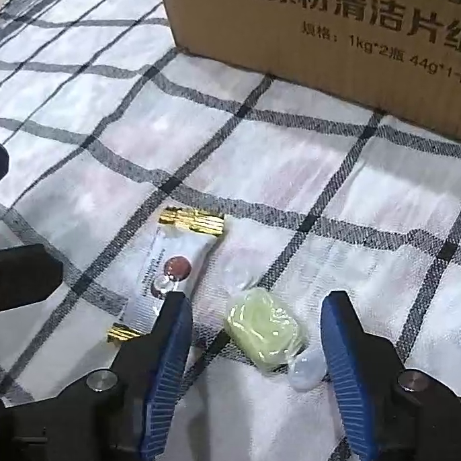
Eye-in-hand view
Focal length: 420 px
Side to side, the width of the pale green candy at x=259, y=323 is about 2 cm.
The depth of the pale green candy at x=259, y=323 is 13 cm.
